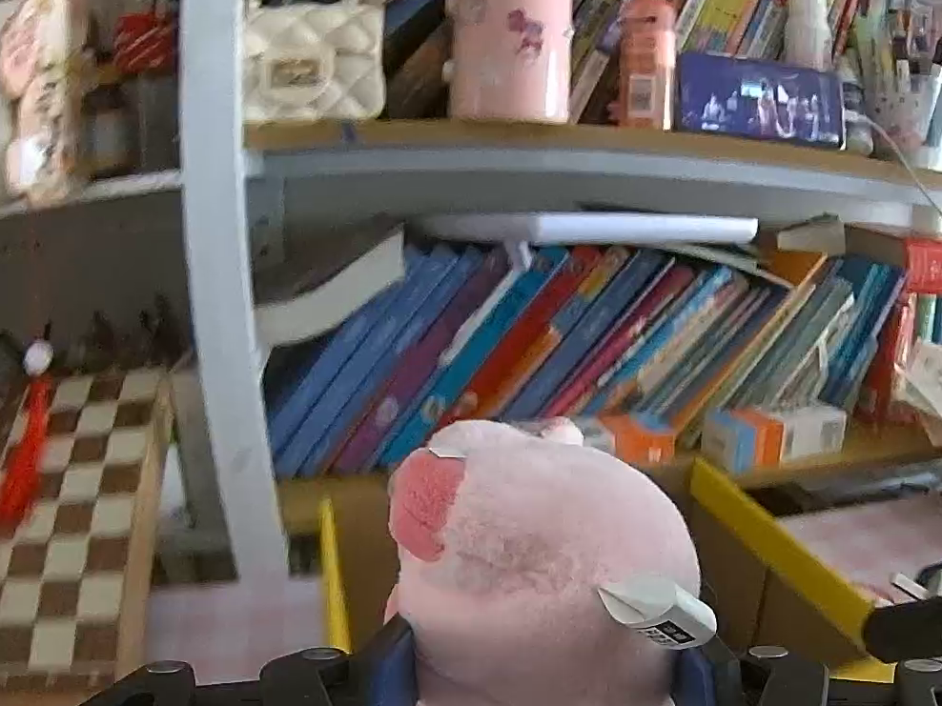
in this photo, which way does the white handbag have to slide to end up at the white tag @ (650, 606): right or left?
Right.
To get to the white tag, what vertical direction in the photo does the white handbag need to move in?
Down.
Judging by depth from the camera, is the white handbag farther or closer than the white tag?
Farther.
